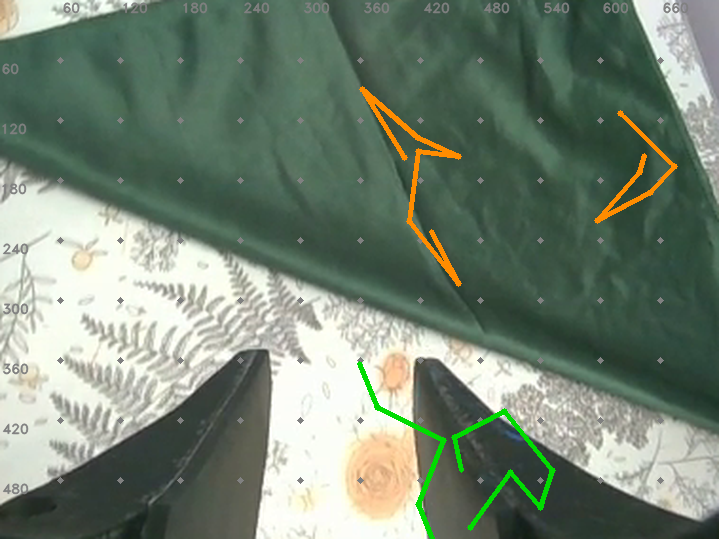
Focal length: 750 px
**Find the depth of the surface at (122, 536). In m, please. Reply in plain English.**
Approximately 0.060 m.

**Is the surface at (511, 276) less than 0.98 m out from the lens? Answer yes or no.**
yes

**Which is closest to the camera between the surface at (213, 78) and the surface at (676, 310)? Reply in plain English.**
It looks like the surface at (213, 78) is nearer.

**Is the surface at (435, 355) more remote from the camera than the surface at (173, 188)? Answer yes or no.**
yes

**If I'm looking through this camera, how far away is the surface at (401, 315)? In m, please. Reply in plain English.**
I'd estimate 0.412 m.

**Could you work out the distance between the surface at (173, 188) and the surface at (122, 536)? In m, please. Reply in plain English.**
About 0.314 m apart.

